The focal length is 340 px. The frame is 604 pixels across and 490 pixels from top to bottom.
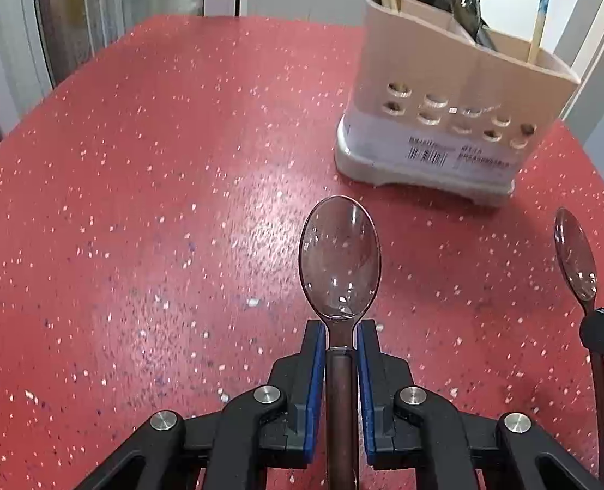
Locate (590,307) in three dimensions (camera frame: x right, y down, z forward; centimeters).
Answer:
(13.5, 3.1, 11.4)

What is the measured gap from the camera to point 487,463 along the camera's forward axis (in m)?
0.06

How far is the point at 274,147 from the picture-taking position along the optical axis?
0.27 metres

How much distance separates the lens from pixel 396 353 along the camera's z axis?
0.17m

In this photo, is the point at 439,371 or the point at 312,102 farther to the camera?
the point at 312,102

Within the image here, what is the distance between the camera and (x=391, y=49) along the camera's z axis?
0.16 metres

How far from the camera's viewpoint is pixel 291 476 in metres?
0.13

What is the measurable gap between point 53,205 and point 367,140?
0.817 ft

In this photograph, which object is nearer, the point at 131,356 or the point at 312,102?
the point at 131,356

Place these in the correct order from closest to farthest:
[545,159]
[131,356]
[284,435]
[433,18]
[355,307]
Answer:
[284,435]
[355,307]
[131,356]
[433,18]
[545,159]

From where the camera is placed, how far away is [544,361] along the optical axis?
0.17m

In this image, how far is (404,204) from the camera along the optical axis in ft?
0.79

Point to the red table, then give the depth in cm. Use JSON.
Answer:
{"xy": [120, 208], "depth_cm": 21.7}

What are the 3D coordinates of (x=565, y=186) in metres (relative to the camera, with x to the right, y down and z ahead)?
(0.287, -0.066, 0.284)

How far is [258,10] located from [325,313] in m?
2.18

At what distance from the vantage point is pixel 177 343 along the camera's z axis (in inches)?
6.57

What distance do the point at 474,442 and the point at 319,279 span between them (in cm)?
7.8

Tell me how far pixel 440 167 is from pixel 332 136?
0.331 ft
